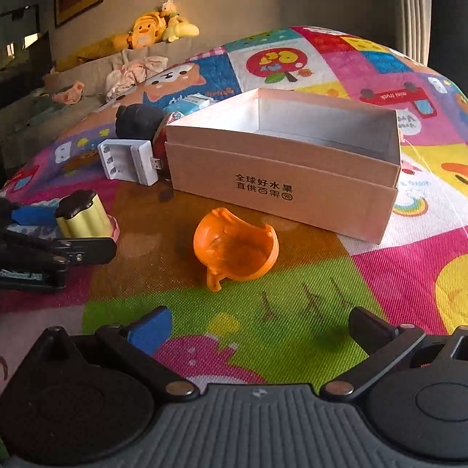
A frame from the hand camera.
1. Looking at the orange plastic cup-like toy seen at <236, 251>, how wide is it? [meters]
Around 0.052m
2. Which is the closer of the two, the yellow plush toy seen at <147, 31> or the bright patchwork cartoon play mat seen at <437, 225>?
The bright patchwork cartoon play mat
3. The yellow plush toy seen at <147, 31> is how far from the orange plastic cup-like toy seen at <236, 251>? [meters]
Around 1.720m
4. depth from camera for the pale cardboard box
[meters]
Around 0.199m
